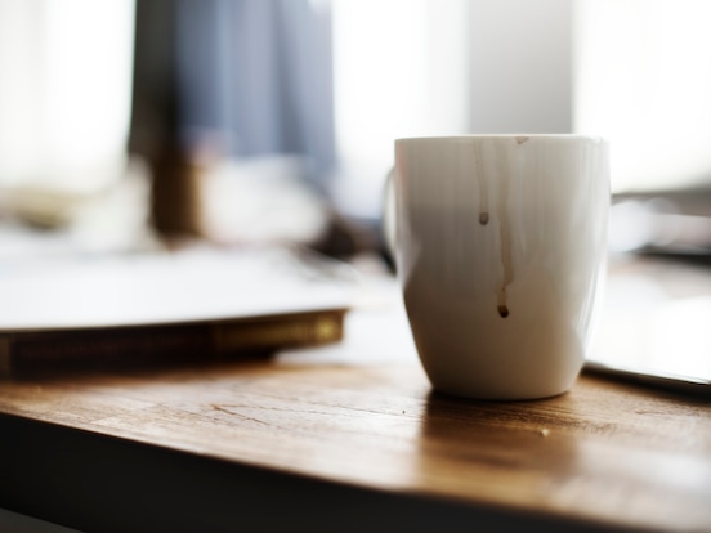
the white ceramic mug real width: 8.2 cm
approx. length of the mug rim: 8.1 cm
distance from camera to the white ceramic mug: 49.4 cm
the mug rim depth estimate: 49.3 cm
the white ceramic mug at <502, 256>–the mug rim at <508, 135> distance: 4.7 cm
